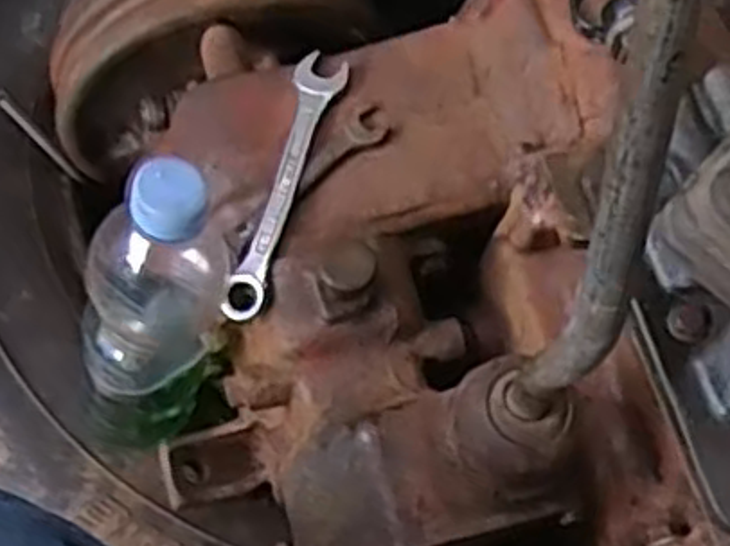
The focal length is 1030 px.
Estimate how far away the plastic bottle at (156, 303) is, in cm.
52.4
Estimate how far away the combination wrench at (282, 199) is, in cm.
52.6
